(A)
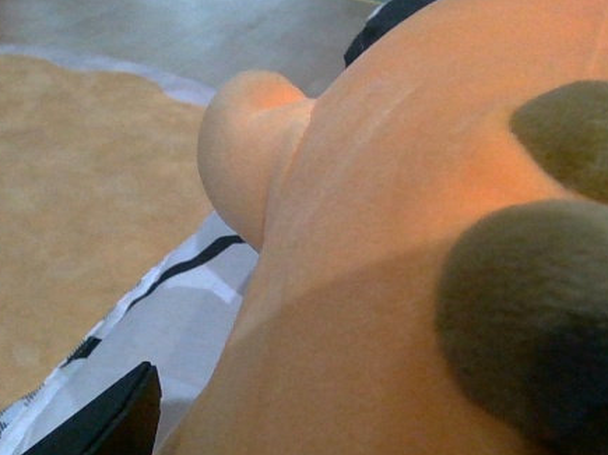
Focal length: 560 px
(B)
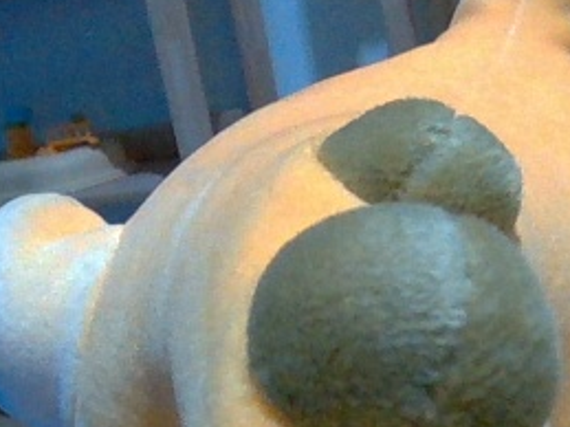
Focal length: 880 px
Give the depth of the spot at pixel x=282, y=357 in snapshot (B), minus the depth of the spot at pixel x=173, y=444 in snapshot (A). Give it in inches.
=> -1.2 in
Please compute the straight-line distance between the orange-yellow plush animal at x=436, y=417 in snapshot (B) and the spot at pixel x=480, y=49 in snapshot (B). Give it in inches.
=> about 5.0 in
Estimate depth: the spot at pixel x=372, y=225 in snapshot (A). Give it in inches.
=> about 2.9 in
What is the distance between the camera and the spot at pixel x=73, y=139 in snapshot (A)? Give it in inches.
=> about 51.8 in
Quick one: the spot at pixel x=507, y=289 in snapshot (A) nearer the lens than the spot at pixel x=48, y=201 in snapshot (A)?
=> yes
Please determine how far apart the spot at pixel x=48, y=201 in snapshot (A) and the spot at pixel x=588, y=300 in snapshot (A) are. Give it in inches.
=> about 46.0 in
